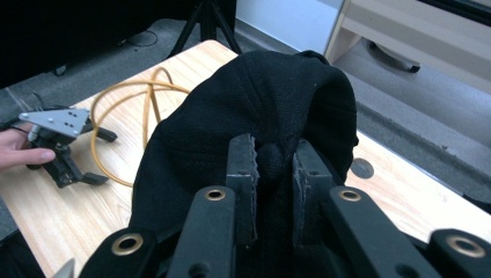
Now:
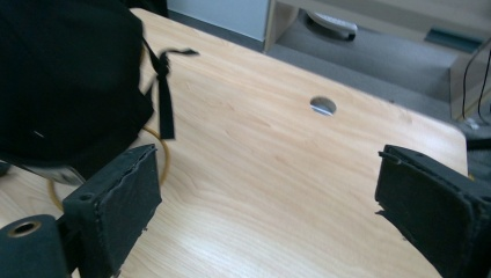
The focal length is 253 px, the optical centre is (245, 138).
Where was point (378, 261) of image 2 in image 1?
out of view
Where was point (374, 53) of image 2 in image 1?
[437, 91]
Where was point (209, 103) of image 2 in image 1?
hidden
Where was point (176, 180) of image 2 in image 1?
hidden
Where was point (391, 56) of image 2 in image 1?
[457, 96]
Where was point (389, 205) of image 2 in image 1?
on the gripper
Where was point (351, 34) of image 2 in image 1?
[415, 66]
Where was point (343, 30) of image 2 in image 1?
[407, 61]
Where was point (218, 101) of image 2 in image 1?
hidden
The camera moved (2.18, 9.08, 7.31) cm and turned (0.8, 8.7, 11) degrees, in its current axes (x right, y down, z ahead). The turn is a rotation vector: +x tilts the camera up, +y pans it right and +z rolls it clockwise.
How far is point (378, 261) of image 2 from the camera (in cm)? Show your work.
Same point in image 1: out of view, so can't triangulate
Depth ~ 30.3 cm
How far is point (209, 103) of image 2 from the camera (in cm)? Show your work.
Same point in image 1: hidden, so can't triangulate
Depth ~ 45.0 cm
